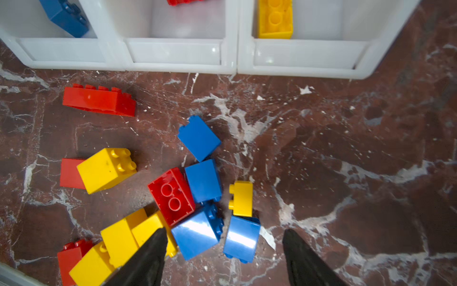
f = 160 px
Q: The loose blue brick at 241,237: how do the jaws need to move on all three axes to get there in centimeters? Digits only. Count right and down and forward as positive.
A: +2.1, +7.0, +4.7
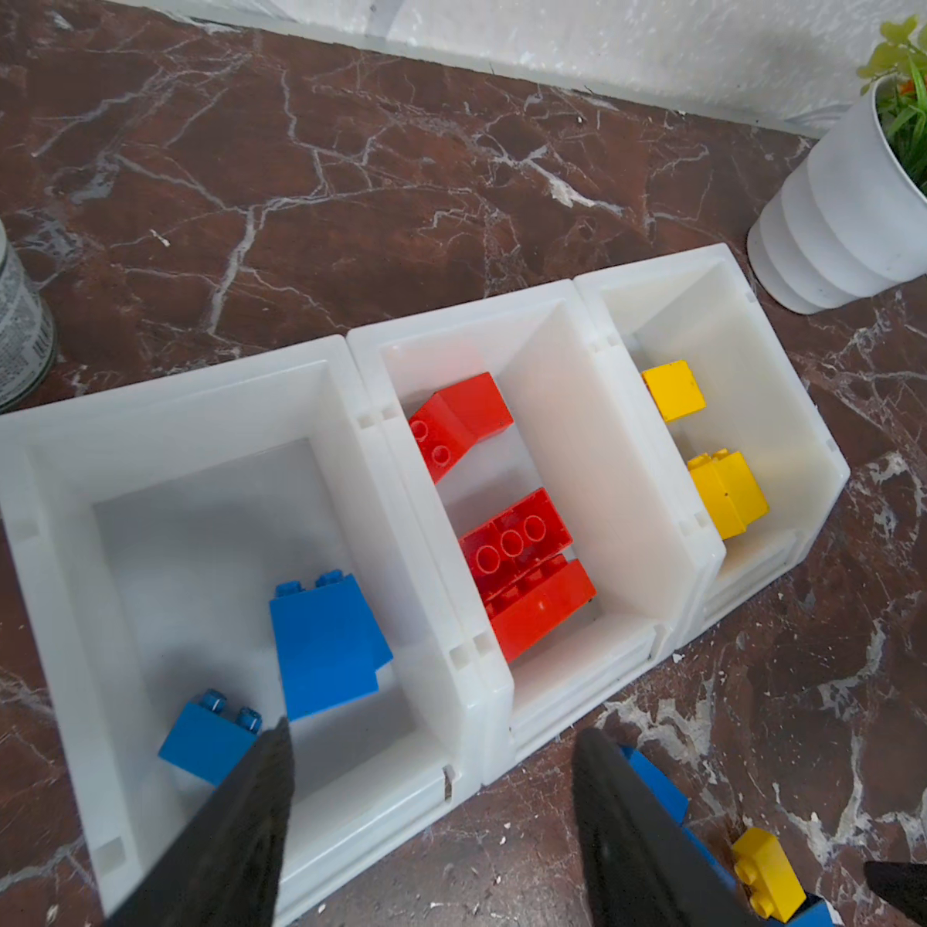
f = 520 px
Q: The blue bin at 38,497: how do the jaws need to move on all three axes to get there in centimeters? Digits only. Count right and down and forward as positive.
A: -11.9, -0.7, +7.8
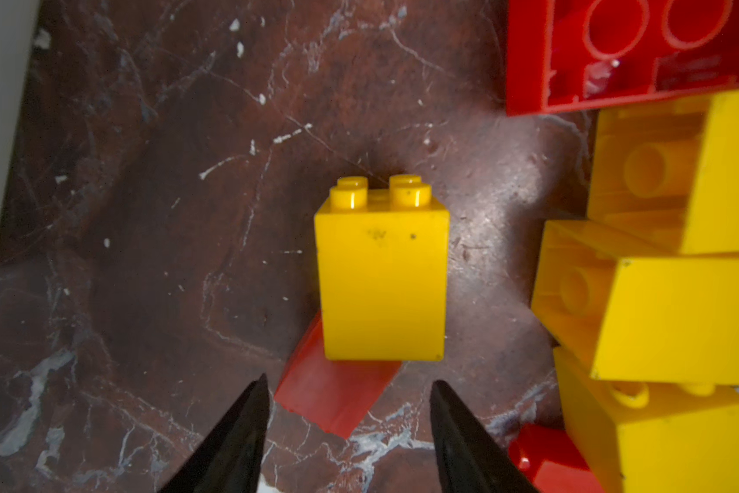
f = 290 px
Q: The yellow brick at 380,278: how do the jaws need to move on all three axes to get there in centimeters? Digits only. Use signs: + is right and down and forward.
A: +0.9, -4.4, +0.0
